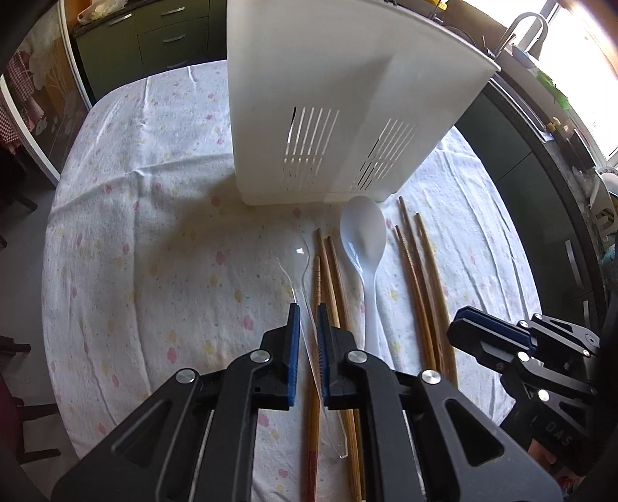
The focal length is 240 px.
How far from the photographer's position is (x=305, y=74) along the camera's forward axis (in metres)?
0.080

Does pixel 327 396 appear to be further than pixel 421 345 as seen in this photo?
No

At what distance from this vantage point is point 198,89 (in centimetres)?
22.9

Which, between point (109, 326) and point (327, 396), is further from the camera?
point (109, 326)

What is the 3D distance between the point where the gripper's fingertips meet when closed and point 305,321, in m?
0.031

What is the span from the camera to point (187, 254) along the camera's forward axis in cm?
15.9

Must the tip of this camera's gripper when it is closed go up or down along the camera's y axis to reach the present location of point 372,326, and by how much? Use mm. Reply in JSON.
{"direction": "down", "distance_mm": 20}

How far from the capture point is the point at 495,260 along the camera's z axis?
21.9cm

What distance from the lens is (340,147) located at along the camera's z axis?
13.0cm

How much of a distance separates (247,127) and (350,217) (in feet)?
0.359

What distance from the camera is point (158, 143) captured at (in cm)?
18.9

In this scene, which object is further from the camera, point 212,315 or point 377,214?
point 377,214

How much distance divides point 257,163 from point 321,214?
73 mm

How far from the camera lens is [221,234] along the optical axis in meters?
0.169

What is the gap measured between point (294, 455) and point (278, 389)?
11.1 cm

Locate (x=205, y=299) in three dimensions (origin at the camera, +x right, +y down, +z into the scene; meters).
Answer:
(-0.070, 0.032, 0.151)

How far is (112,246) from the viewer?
0.147m

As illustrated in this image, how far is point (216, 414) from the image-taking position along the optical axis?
0.050m

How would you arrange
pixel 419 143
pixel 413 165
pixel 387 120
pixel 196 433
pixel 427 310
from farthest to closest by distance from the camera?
pixel 427 310 → pixel 413 165 → pixel 419 143 → pixel 387 120 → pixel 196 433

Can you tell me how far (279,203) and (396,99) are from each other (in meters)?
0.118

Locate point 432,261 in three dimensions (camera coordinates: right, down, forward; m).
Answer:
(0.114, 0.007, 0.194)

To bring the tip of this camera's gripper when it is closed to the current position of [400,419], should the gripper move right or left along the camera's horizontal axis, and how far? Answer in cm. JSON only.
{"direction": "right", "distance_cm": 2.6}

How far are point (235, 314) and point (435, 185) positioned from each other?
0.801ft

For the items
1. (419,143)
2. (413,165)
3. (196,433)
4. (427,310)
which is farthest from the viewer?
(427,310)

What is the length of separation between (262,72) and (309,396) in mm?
185

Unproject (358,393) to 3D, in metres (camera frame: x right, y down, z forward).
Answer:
(0.017, 0.046, 0.067)

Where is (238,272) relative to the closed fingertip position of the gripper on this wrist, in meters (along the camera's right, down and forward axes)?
(-0.048, -0.021, 0.032)
